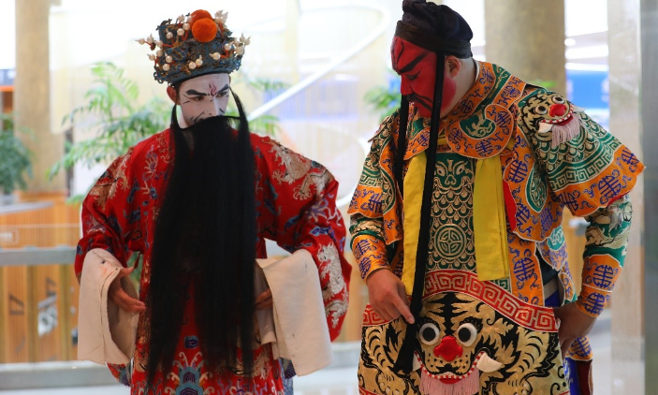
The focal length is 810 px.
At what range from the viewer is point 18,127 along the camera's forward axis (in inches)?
231

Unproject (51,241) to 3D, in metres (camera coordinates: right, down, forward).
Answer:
(-1.67, 0.26, 4.84)

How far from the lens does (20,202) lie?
5992 millimetres

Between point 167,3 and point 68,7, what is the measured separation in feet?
2.31

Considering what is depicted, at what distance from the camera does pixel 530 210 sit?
1581mm

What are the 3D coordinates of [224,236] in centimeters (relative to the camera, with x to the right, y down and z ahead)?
(-25, 9, 194)

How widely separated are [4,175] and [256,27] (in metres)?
2.11

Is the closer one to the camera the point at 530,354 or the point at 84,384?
the point at 530,354

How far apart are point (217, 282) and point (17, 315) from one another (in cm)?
295

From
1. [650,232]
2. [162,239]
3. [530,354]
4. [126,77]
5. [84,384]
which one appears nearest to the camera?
[530,354]

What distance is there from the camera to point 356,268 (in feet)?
16.2

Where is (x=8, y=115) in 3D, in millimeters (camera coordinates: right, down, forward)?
(-2339, -598, 5870)

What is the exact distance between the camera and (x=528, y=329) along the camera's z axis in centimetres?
154

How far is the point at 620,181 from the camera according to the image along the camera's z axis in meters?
1.56

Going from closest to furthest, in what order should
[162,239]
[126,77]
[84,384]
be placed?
1. [162,239]
2. [84,384]
3. [126,77]

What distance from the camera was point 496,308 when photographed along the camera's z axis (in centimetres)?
157

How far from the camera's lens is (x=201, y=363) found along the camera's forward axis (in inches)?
76.8

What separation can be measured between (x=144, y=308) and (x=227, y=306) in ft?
0.69

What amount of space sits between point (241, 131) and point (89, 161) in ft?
10.5

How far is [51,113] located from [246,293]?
14.4 feet

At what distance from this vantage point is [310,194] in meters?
2.09

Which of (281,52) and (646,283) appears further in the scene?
(281,52)
